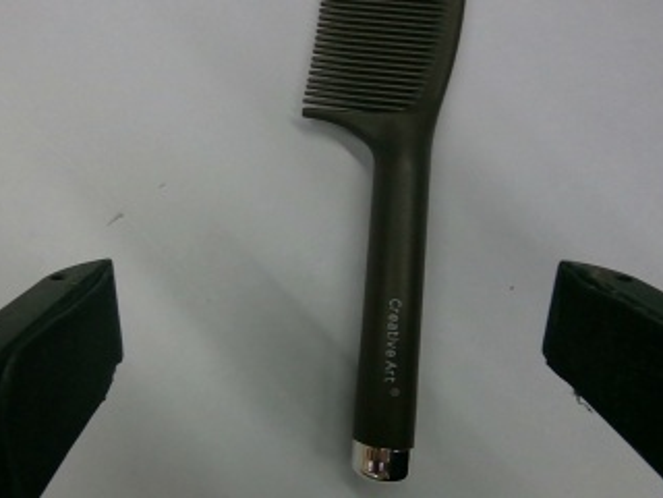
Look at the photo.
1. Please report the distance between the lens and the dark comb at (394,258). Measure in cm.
~14.4 cm
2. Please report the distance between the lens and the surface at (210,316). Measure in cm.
~15.1 cm
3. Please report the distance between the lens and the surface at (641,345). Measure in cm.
~7.5 cm
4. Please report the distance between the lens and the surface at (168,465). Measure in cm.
~14.5 cm
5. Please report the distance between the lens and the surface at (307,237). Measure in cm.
~15.8 cm
